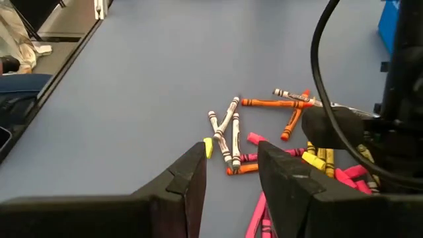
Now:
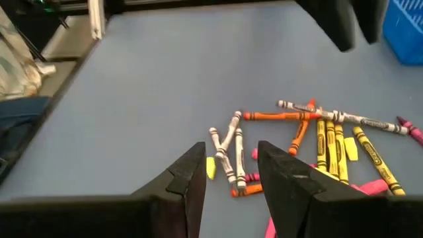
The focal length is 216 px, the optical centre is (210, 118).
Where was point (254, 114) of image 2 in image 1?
[251, 100]
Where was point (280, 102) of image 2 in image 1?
[276, 90]
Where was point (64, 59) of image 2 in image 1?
[61, 39]
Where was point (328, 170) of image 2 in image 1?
[316, 155]
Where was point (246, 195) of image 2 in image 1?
[240, 173]
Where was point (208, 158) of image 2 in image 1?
[206, 139]
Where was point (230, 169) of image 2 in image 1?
[227, 149]
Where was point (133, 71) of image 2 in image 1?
[135, 53]
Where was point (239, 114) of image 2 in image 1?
[237, 99]
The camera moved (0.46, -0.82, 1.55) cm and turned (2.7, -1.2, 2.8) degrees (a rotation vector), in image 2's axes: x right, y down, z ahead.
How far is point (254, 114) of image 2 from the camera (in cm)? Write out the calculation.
Match in image 1: (251, 100)
Lens distortion: small
Without the rotation = (251, 100) rotated by (-2.7, 1.2, -2.8) degrees = (255, 108)
Shift in y = 108 − 114 = -6 px, too small to triangulate
Estimated depth ≈ 28.5 cm
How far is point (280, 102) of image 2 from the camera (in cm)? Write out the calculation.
Match in image 1: (276, 90)
Lens distortion: small
Without the rotation = (276, 90) rotated by (-2.7, 1.2, -2.8) degrees = (279, 97)
Shift in y = 97 − 102 = -5 px, too small to triangulate
Estimated depth ≈ 29.1 cm
